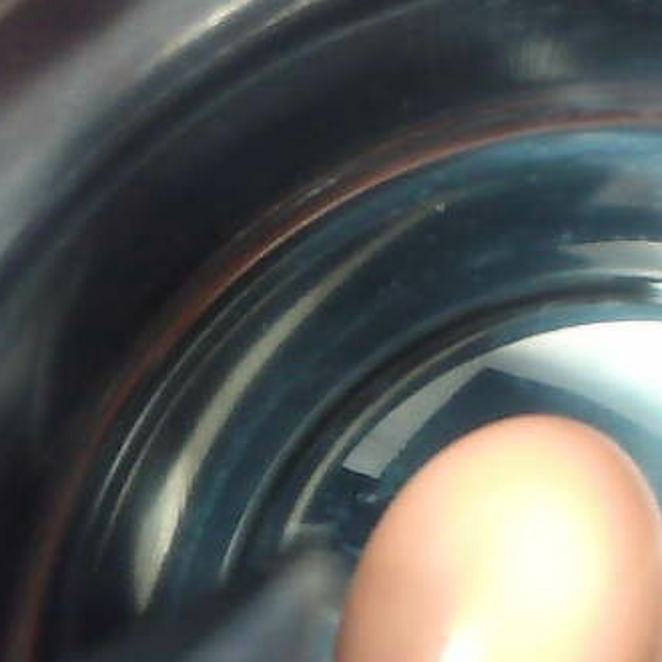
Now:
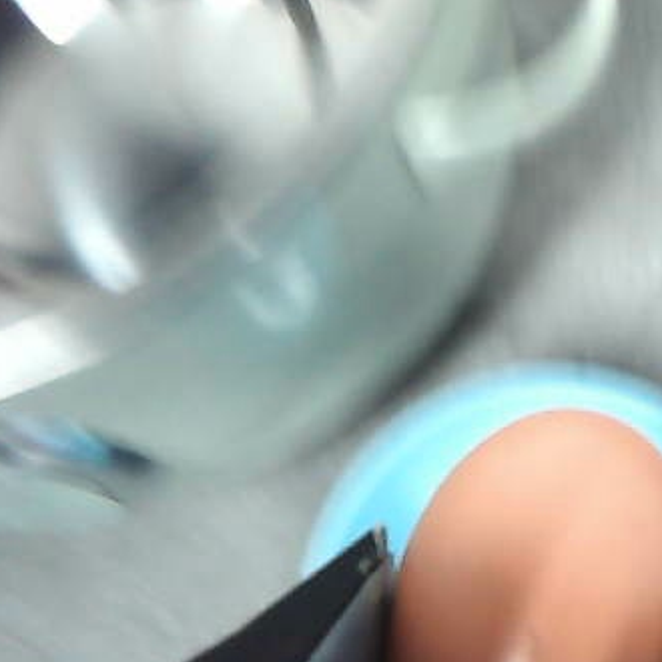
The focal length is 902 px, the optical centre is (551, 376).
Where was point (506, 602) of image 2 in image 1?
moved
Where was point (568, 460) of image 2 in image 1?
moved
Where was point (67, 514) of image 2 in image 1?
out of view
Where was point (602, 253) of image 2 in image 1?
out of view
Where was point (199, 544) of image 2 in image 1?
out of view
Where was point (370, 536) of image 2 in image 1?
on the gripper
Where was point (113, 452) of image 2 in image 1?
out of view
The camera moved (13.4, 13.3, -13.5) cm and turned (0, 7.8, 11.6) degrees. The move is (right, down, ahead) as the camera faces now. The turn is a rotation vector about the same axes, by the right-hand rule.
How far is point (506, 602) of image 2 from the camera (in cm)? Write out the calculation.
Match in image 1: it moved, so can't triangulate
Estimated depth: about 10.3 cm
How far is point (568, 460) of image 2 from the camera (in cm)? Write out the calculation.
Match in image 1: it moved, so can't triangulate
Estimated depth: about 11.6 cm
